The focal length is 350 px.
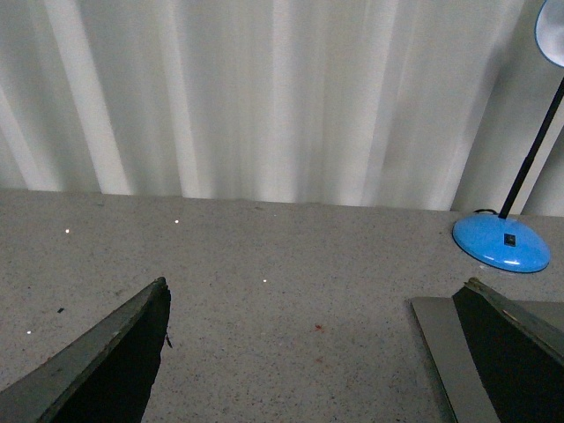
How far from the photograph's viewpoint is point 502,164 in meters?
0.601

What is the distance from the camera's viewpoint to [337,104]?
562mm

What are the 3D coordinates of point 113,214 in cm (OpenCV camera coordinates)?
(-28.6, -0.3, 59.2)

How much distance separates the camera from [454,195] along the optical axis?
0.637m

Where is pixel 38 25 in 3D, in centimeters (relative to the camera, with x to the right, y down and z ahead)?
(-36.1, -28.2, 51.7)

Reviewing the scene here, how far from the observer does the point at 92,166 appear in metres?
0.644

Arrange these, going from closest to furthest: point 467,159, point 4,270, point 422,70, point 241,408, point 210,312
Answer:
point 241,408, point 210,312, point 4,270, point 422,70, point 467,159

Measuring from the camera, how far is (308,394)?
13.03 inches

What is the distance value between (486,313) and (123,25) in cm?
59.5

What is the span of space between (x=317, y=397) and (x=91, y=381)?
1.006 feet

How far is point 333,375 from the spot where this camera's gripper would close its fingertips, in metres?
0.286

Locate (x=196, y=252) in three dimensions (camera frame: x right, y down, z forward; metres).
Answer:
(-0.123, 0.052, 0.510)

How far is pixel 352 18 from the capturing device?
1.597 feet

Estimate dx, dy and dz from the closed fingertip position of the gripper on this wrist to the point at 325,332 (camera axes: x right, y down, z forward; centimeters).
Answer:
(4.0, 10.9, 29.4)

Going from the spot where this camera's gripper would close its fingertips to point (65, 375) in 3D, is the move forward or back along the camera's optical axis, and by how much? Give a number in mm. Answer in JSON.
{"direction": "back", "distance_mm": 39}

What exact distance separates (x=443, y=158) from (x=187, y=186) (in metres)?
0.451

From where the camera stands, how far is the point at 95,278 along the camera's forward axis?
1.493 feet

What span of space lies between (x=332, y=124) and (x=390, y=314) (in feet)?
1.037

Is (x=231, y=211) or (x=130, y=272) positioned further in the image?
(x=231, y=211)

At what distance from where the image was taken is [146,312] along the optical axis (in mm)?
82

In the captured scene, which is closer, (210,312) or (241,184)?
(210,312)

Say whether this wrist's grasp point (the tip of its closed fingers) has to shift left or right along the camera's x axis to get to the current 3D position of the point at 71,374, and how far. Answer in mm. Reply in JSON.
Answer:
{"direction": "left", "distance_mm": 47}

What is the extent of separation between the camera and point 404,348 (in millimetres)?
381

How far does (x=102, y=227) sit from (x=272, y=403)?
39.3cm

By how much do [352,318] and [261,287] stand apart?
121 mm

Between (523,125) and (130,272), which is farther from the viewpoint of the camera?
(523,125)

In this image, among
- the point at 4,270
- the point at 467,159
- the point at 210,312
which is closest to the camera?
the point at 210,312
